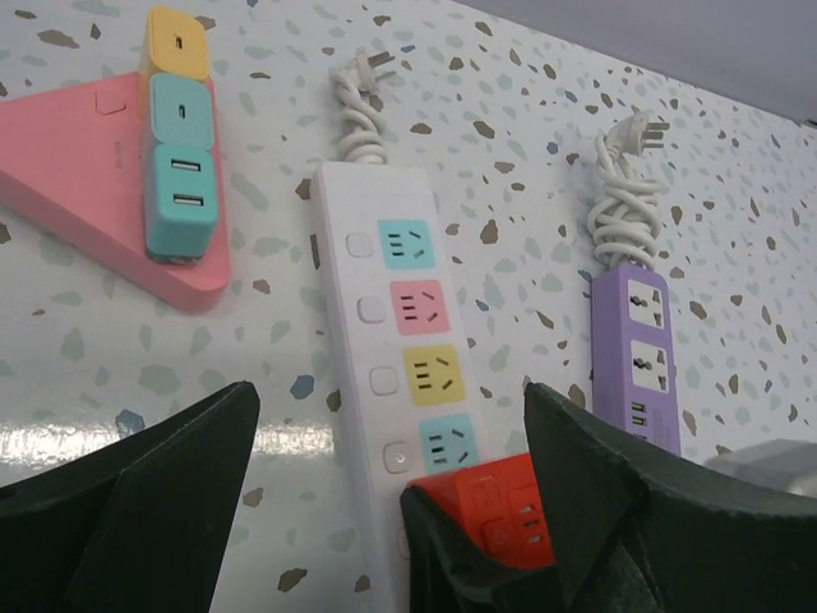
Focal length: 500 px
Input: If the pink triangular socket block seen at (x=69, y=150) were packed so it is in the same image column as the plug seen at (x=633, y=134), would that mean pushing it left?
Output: no
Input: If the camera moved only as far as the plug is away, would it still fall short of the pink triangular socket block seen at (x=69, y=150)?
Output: no
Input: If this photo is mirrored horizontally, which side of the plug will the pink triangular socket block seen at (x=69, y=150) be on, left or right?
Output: right
